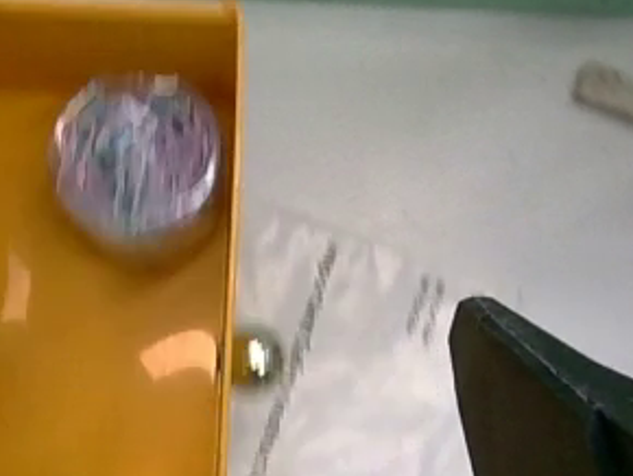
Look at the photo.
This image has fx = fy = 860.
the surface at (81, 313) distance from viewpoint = 313 millimetres
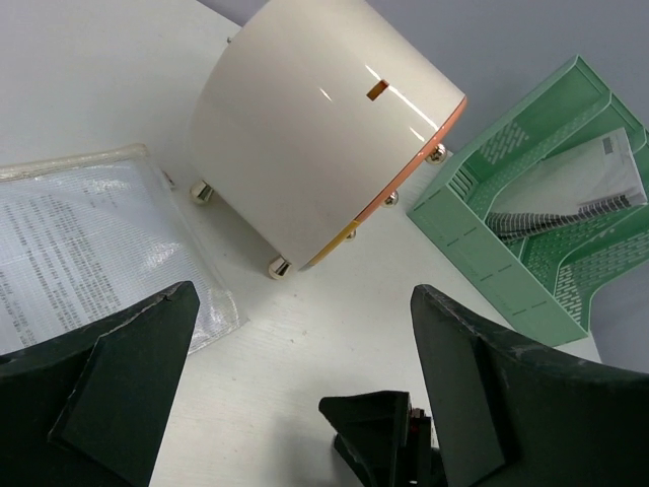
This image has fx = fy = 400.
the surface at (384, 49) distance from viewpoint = 325 millimetres
